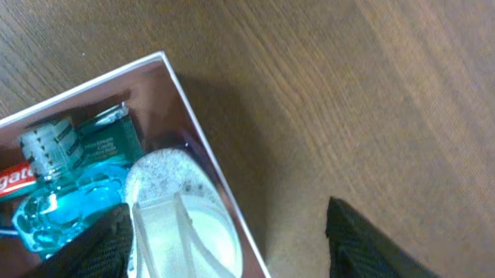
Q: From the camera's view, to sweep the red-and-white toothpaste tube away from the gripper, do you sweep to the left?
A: yes
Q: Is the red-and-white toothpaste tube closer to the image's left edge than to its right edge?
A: yes
